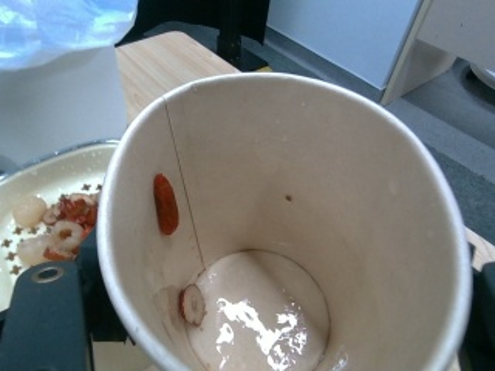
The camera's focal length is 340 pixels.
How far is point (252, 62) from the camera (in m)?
1.76
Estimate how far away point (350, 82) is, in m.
1.62
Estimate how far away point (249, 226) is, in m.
0.16
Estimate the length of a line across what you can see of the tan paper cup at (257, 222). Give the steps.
Physical span ≈ 7.4 cm
Edges: (99, 222), (461, 222)
Apparent span = 461 − 99 = 362 px
